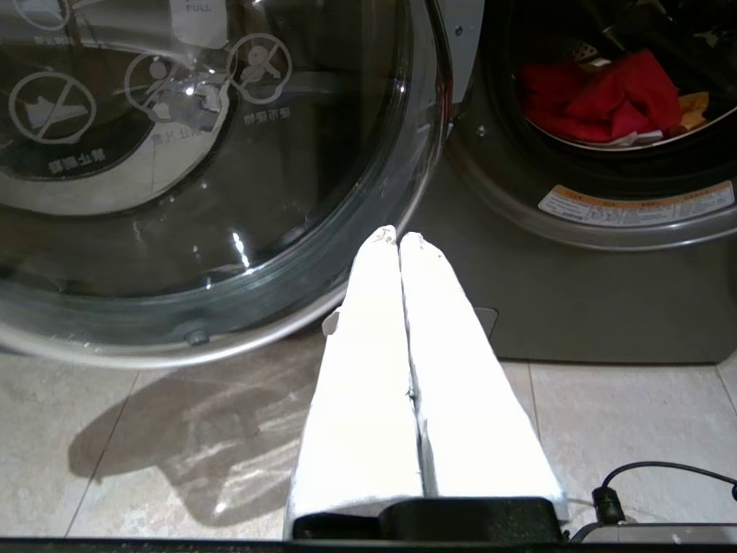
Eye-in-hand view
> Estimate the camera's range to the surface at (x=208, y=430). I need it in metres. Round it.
Roughly 0.79 metres.
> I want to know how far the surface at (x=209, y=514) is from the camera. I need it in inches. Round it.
Roughly 28 inches.
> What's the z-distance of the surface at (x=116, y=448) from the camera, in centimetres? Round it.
Roughly 76 centimetres.
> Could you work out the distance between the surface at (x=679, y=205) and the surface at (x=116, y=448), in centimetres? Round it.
Roughly 88 centimetres.
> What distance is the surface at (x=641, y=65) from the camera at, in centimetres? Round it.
Roughly 68 centimetres.
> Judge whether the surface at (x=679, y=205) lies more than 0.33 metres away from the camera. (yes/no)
Yes.
